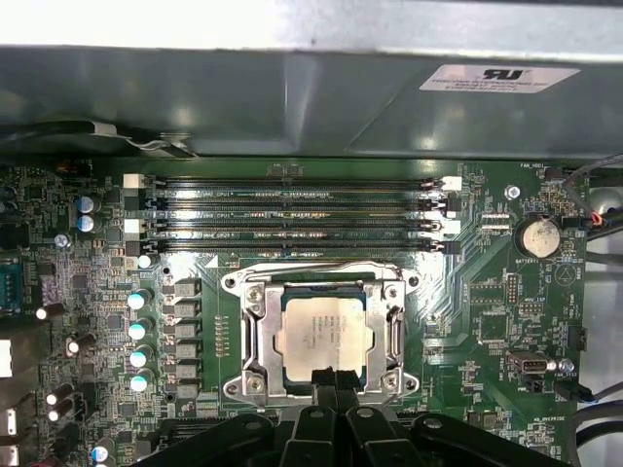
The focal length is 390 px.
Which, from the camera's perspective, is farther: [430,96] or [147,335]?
[147,335]

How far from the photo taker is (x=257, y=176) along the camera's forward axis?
195 millimetres

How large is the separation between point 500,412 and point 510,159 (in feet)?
0.458

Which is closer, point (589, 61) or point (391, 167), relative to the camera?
point (589, 61)

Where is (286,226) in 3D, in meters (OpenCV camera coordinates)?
(-0.013, -0.006, 0.197)

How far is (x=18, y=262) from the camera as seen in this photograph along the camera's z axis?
0.191 metres

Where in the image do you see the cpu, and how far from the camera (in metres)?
[323, 329], 0.195 metres

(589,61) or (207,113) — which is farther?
(207,113)

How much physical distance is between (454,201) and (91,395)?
0.207 meters

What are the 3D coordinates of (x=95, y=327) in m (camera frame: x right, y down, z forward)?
(-0.111, 0.046, 0.196)

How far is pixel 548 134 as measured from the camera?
0.466 feet

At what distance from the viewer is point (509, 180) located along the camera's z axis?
8.04 inches

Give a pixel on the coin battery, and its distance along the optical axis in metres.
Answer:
(537,235), 0.201 metres

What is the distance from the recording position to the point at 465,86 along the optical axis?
92 mm

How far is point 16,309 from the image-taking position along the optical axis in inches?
7.53

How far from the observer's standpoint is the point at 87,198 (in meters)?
0.183

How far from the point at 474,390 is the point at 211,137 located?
19.1 centimetres

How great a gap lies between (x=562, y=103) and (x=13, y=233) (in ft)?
0.742

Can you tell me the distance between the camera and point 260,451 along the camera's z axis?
101 mm
